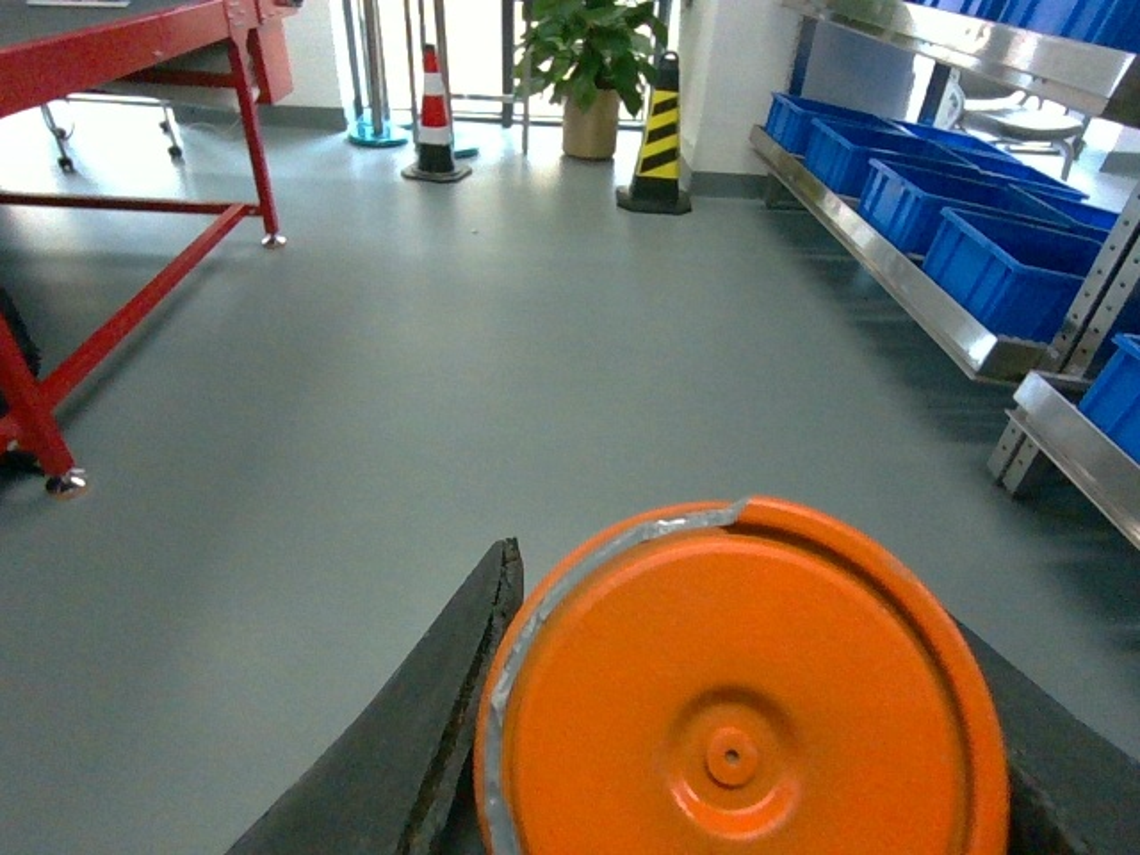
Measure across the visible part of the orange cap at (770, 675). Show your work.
Real span ≈ 4.5 cm
Edge pixels: (487, 675), (982, 675)
Span in pixels = 982 - 487 = 495 px
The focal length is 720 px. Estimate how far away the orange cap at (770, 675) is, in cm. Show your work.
Depth = focal length * real span / span in pixels = 720 * 4.5 / 495 = 6.5 cm
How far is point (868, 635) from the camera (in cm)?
6.4
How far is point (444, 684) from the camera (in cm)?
7.0
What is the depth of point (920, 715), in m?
0.063
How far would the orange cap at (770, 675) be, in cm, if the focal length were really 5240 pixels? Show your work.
Depth = focal length * real span / span in pixels = 5240 * 4.5 / 495 = 47.6 cm
